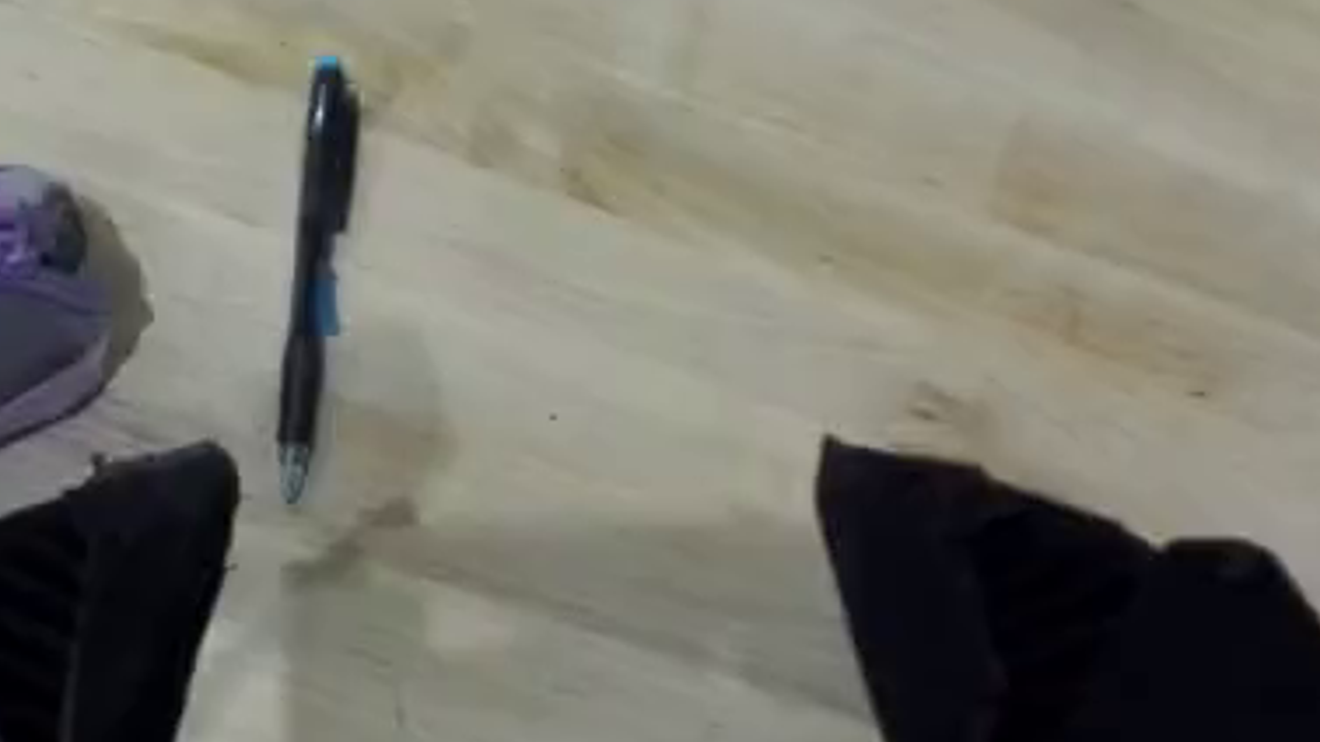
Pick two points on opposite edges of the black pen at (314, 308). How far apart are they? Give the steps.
Physical span ≈ 14.7 cm
Edge pixels: (296, 502), (338, 60)
Span in pixels = sqrt((338 - 296)^2 + (502 - 60)^2) = 444 px
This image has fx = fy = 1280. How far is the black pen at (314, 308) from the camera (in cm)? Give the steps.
Distance from the camera = focal length * physical span / span in pixels = 1280 * 14.7 / 444 = 42.4 cm
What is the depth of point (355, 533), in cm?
41.5
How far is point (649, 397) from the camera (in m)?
0.43
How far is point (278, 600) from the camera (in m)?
0.41
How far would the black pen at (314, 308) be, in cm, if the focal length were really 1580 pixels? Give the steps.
Distance from the camera = focal length * physical span / span in pixels = 1580 * 14.7 / 444 = 52.3 cm
